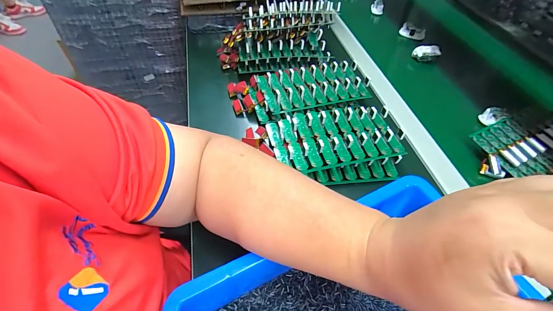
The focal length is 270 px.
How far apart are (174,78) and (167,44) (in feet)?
0.459

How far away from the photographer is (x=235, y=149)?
0.278 metres

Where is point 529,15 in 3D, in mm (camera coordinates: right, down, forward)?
(615, -340, 664)

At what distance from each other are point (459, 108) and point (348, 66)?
345 mm

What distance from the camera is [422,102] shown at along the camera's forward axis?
69.7 cm

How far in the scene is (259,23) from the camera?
53.1 cm

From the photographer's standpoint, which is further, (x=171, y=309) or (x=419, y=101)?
(x=419, y=101)

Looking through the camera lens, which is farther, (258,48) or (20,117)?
(258,48)

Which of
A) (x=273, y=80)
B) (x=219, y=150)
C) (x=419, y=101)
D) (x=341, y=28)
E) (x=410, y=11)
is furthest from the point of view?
(x=410, y=11)

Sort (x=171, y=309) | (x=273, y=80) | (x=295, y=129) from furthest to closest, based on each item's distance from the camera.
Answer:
(x=273, y=80)
(x=295, y=129)
(x=171, y=309)

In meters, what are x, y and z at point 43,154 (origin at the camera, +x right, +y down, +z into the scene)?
(-0.131, -0.001, 0.154)

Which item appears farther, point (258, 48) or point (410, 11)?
point (410, 11)

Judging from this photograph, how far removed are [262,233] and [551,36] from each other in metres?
0.811

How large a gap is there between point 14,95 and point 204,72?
0.524 meters

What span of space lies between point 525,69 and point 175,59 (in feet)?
3.740

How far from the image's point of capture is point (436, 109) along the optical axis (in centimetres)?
69.5

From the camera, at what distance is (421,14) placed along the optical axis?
99.6 cm

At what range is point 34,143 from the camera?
15.2 centimetres

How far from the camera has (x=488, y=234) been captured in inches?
4.95

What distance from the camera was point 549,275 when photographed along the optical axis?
0.378 ft

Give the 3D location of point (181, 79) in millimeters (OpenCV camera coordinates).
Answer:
(-411, -326, 1181)

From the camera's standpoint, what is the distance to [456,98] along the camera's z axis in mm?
648

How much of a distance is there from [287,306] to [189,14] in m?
0.625
